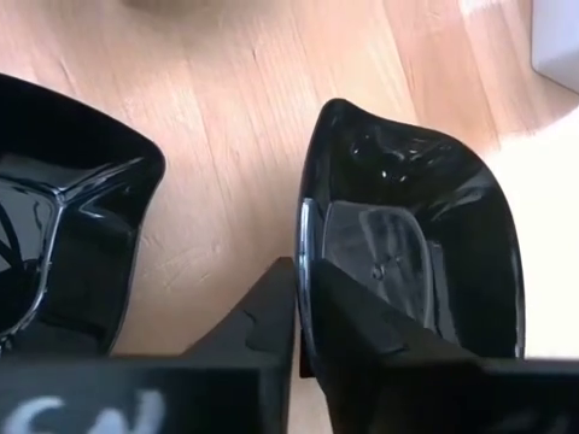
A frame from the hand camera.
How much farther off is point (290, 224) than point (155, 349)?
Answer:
2.5 centimetres
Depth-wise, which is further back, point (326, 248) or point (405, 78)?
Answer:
point (405, 78)
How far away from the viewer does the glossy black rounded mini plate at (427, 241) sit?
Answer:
12.7 centimetres
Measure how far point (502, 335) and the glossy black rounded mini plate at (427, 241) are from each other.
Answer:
3.5 centimetres
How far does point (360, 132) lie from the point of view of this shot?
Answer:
11.2 centimetres
